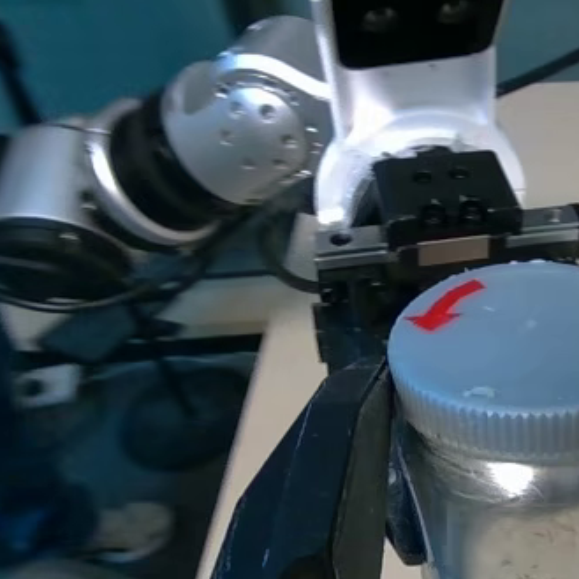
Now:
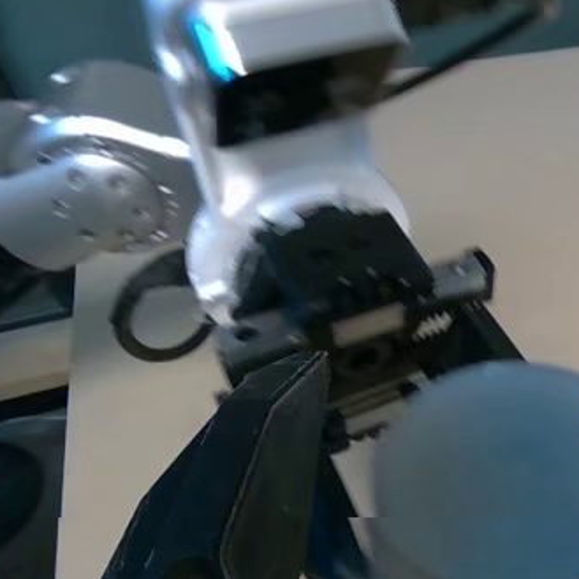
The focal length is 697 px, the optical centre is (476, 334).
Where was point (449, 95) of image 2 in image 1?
out of view
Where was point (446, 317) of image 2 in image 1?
hidden
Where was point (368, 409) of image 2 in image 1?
hidden
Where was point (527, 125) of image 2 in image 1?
out of view
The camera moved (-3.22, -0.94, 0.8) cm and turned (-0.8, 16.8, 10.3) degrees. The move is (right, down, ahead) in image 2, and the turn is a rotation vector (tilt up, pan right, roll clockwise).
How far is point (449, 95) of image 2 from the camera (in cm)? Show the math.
Same point in image 1: out of view, so can't triangulate
Depth ≈ 71.0 cm
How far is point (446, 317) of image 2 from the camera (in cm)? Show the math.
Same point in image 1: hidden, so can't triangulate
Depth ≈ 19.2 cm
